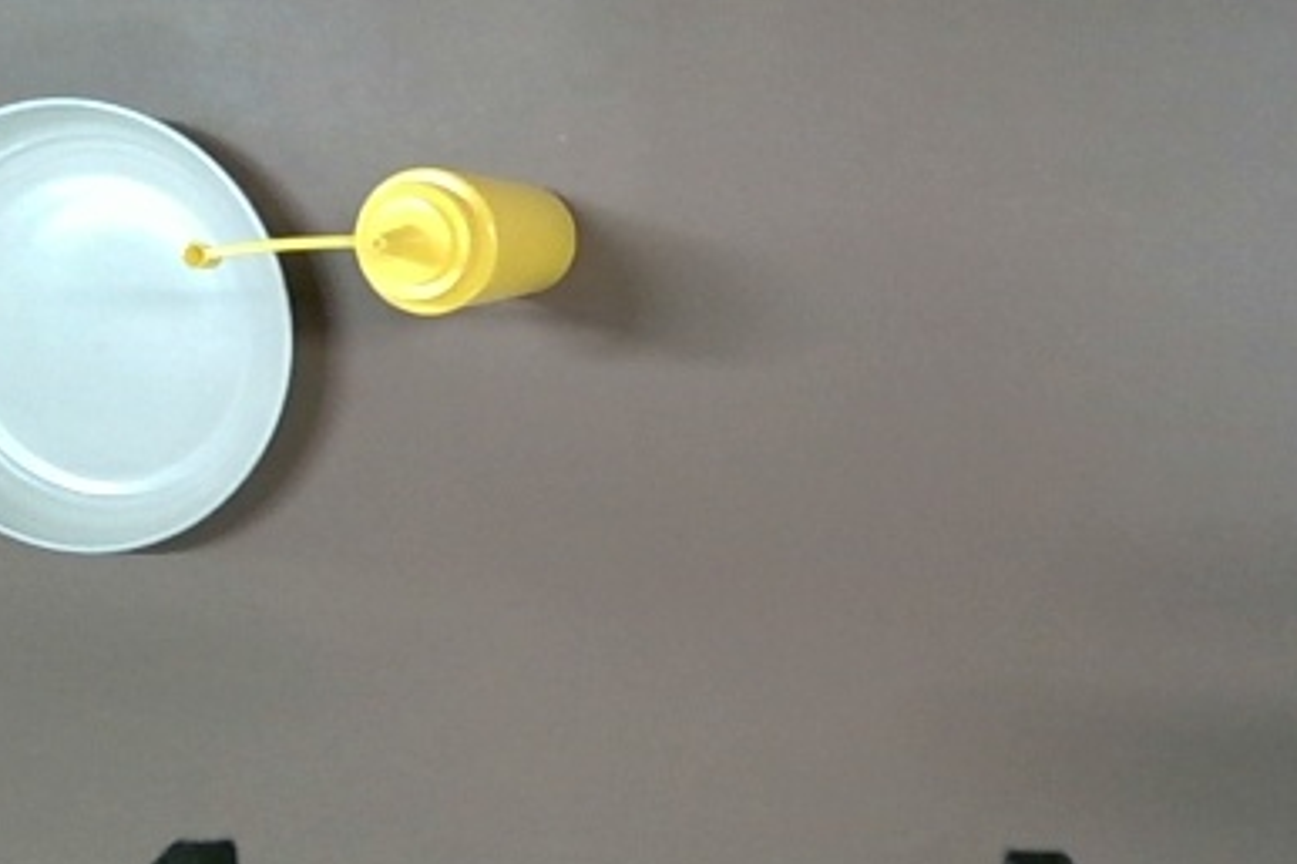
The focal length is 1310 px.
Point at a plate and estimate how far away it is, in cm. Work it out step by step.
Location: (85, 384)
Edges: (77, 102), (77, 549)
Span in pixels = 549 - 102 = 447 px
True span: about 19.6 cm
Depth = focal length * true span / span in pixels = 1310 * 19.6 / 447 = 57.4 cm
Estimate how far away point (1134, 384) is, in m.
0.539
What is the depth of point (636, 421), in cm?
56.4
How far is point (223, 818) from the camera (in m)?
0.608
